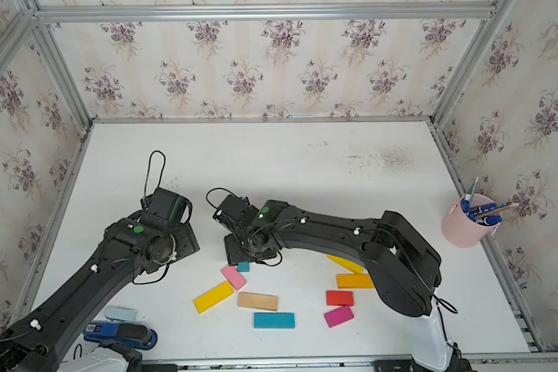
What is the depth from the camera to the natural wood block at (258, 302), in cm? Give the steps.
Opposite edges: (238, 299), (278, 304)
True span ≈ 9.4 cm
Span in pixels = √((278 − 238)² + (304 − 299)²) = 40 px
Focal length ≈ 370 px
Depth = focal length × true span ÷ span in pixels = 370 × 9.4 ÷ 40 = 87.0 cm
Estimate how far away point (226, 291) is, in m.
0.87
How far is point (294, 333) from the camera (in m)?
0.82
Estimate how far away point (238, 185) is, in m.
1.10
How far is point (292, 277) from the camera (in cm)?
89.5
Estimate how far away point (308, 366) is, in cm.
78.3
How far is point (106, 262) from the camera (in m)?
0.52
